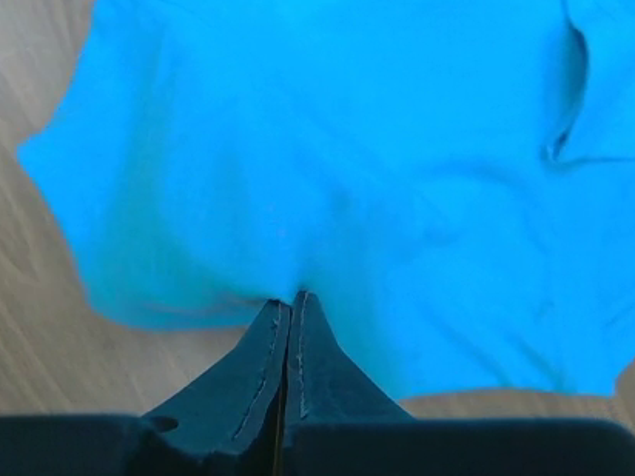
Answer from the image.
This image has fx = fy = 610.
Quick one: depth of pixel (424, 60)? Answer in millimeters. Close to 243 mm.
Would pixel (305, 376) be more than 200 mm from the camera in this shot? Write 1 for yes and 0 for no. 0
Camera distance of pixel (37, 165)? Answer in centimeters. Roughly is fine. Depth: 24 cm.
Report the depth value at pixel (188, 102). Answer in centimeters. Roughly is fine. About 23 cm from the camera.
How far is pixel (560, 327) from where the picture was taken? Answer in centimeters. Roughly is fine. Close to 26 cm.
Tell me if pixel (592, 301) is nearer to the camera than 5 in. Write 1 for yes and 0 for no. 0
